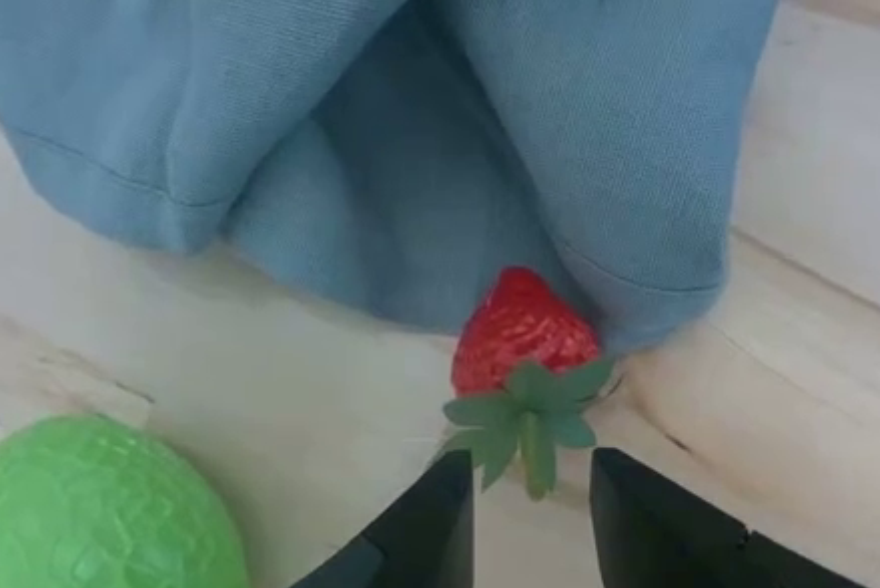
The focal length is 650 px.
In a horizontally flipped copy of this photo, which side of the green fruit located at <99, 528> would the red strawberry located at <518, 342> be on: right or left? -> left
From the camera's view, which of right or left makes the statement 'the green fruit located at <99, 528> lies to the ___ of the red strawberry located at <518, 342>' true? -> left
